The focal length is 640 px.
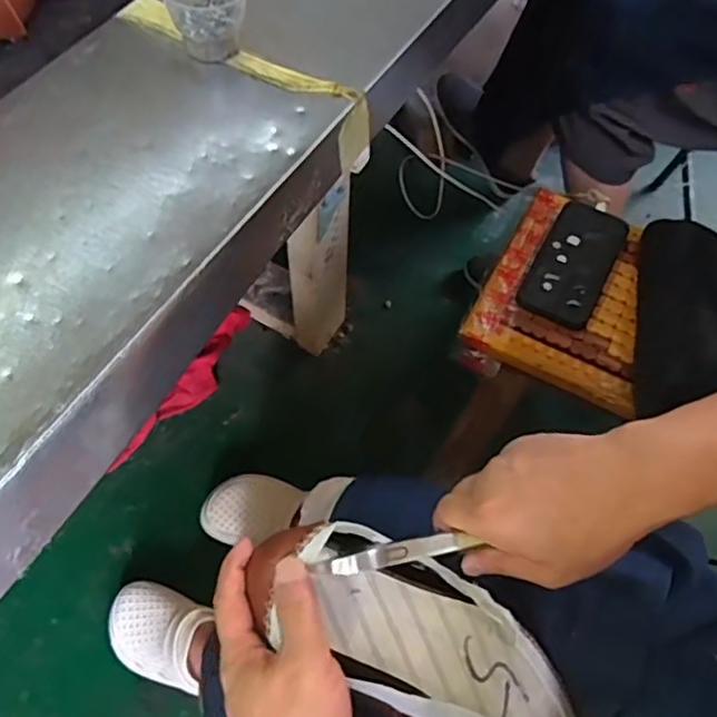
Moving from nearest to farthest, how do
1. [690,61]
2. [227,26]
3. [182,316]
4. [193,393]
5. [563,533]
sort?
1. [563,533]
2. [182,316]
3. [227,26]
4. [690,61]
5. [193,393]

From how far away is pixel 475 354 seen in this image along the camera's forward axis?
695 millimetres

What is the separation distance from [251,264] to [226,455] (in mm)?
733

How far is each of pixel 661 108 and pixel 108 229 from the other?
786 mm

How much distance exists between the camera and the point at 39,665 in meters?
0.895

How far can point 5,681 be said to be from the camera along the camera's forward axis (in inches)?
35.45

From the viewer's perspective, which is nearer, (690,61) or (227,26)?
(227,26)

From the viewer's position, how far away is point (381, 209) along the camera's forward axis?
1.321m

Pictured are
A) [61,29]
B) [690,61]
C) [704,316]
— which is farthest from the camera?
[690,61]

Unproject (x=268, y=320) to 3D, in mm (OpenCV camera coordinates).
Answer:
(-159, -68, 1140)

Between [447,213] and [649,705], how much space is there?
108.7cm

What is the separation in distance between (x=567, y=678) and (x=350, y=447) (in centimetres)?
73.1

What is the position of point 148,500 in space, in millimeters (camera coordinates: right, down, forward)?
(-348, 235, 1065)

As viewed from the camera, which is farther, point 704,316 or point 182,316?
point 704,316

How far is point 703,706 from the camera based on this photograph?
14.31 inches

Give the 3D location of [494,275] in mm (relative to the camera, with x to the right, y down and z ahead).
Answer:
(152, -93, 717)

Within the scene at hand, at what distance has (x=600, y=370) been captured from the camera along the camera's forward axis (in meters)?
0.664

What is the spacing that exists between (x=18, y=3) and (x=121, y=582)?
75.6 cm

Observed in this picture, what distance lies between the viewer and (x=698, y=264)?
692 mm

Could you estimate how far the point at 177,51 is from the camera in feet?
1.669

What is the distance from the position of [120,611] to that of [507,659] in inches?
26.41

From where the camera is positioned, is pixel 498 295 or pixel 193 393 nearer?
pixel 498 295

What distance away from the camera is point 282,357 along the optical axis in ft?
3.906
